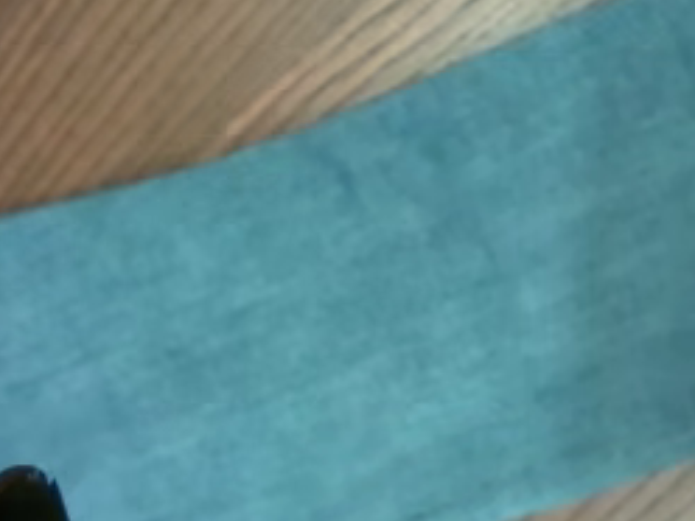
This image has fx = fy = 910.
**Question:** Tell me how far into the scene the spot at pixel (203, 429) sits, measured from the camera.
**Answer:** Seen from the camera, the spot at pixel (203, 429) lies at a depth of 41.3 centimetres.

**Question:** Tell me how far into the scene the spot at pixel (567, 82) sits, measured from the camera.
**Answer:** Seen from the camera, the spot at pixel (567, 82) lies at a depth of 33.4 centimetres.

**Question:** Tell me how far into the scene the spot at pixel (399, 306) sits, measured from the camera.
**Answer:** Seen from the camera, the spot at pixel (399, 306) lies at a depth of 37.5 centimetres.

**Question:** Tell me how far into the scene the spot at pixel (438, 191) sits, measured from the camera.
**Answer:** Seen from the camera, the spot at pixel (438, 191) lies at a depth of 35.9 centimetres.

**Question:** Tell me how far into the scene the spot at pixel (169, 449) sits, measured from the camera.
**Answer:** Seen from the camera, the spot at pixel (169, 449) lies at a depth of 42.0 centimetres.

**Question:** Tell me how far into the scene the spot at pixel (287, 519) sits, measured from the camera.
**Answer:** Seen from the camera, the spot at pixel (287, 519) lies at a depth of 41.0 centimetres.

